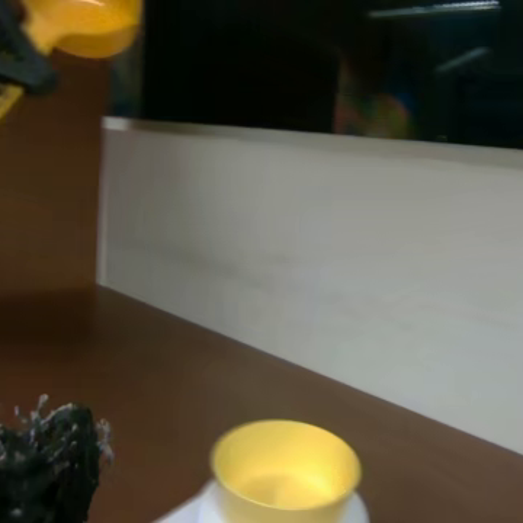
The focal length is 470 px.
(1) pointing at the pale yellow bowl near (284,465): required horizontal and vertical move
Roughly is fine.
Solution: left by 2 in, then down by 11 in
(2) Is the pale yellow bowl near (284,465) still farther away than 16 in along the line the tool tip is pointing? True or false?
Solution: false
